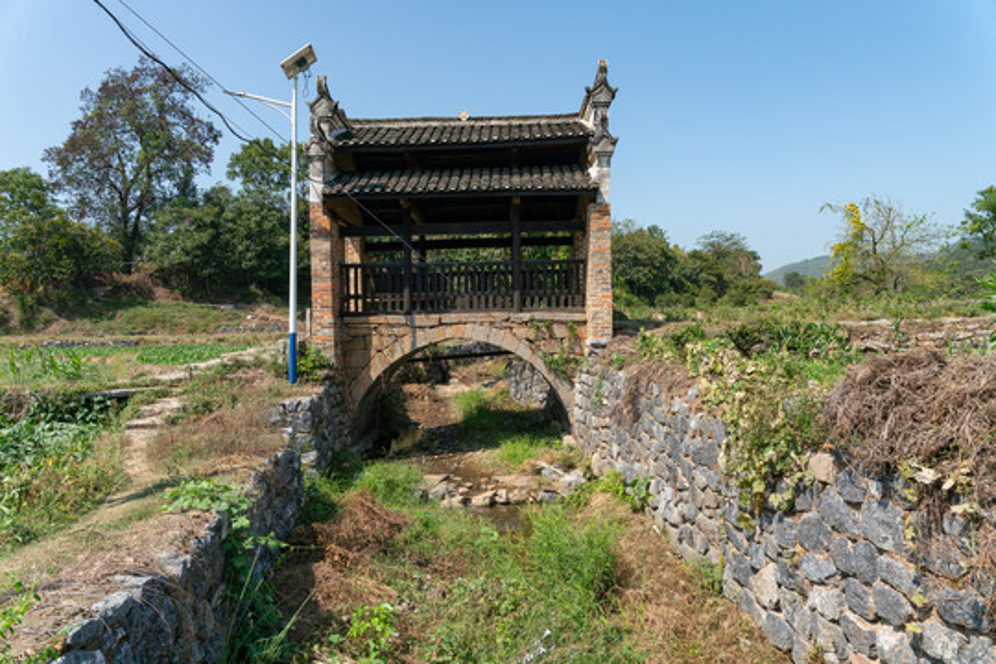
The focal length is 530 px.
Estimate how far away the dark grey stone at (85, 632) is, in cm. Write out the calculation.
Edges: (67, 634), (104, 634)
Real size ≈ 17.1 cm
Apparent size = 104 - 67 = 37 px
Depth = focal length · real size / apparent size = 530 · 17.1 / 37 = 244.9 cm
